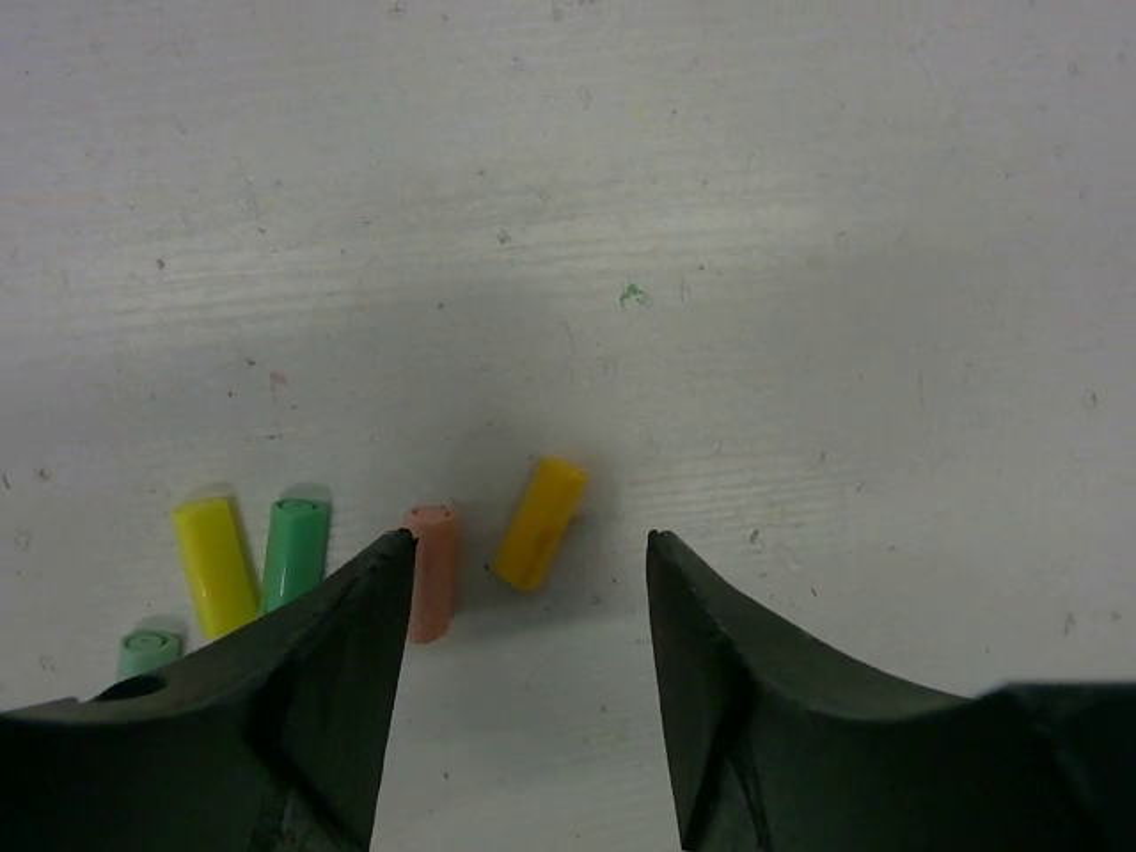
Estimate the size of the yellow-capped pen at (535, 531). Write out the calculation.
Physical span ≈ 3.3 cm
Edge pixels: (512, 585), (567, 462)
Span in pixels = √((567 - 512)² + (585 - 462)²) = 135 px
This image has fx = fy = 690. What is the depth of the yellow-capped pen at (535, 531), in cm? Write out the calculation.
Distance = focal length · physical span / span in pixels = 690 · 3.3 / 135 = 16.9 cm
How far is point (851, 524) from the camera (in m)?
0.18
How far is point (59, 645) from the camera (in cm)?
16.1
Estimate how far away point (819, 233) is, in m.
0.17
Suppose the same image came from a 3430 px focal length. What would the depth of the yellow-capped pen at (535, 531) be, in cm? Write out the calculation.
Distance = focal length · physical span / span in pixels = 3430 · 3.3 / 135 = 83.8 cm
